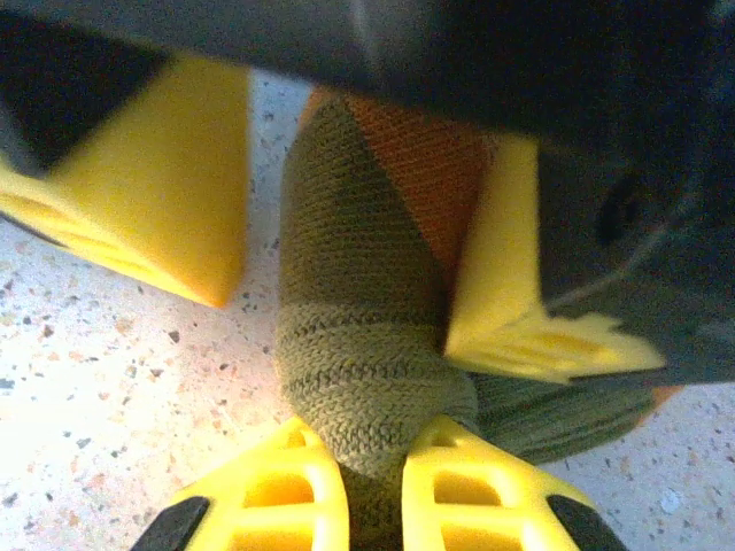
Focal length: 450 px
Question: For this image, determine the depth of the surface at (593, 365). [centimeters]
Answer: 6.3 cm

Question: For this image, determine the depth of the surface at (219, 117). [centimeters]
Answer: 8.5 cm

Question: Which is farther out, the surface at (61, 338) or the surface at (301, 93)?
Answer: The surface at (301, 93)

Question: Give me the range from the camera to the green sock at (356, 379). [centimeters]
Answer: 7.9 cm

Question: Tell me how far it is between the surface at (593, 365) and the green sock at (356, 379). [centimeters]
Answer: 3.8 cm

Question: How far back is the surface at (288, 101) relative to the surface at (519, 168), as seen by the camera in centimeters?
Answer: 7.1 cm

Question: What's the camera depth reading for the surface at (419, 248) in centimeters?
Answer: 8.7 cm

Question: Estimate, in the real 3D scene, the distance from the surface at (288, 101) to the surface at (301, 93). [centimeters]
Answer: 0.5 cm

